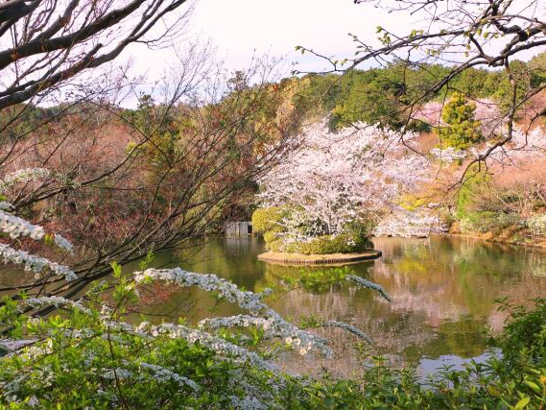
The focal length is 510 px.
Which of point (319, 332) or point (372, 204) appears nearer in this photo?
point (319, 332)

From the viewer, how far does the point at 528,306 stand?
7.72 metres

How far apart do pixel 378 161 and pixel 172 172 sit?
39.2 feet

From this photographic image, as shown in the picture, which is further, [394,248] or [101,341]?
[394,248]

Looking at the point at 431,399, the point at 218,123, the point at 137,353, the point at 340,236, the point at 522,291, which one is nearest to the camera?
the point at 431,399

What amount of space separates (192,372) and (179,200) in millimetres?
1470

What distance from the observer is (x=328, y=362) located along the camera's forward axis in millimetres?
5878

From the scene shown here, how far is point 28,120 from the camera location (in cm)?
331

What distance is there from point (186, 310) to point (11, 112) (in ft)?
8.78

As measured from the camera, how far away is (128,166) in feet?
11.8

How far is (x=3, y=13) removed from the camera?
7.57 feet

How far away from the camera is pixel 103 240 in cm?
348

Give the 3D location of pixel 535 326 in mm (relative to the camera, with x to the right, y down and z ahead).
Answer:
(1421, 659, 2759)

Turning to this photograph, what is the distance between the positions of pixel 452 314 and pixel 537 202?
973cm

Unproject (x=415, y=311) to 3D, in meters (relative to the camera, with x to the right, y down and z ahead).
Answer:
(2.33, 1.73, 8.29)

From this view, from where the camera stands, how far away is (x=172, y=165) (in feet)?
10.3

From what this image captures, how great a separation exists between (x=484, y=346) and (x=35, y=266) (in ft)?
20.0

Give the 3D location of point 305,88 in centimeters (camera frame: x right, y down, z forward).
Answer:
(31, -110, 482)

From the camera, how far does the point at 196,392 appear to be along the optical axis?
1.79 meters

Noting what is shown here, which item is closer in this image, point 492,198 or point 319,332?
point 319,332

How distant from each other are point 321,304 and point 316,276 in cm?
740

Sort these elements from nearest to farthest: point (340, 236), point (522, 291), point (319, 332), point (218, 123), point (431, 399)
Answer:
point (431, 399), point (218, 123), point (319, 332), point (522, 291), point (340, 236)

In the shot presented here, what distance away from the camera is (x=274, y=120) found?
14.4ft
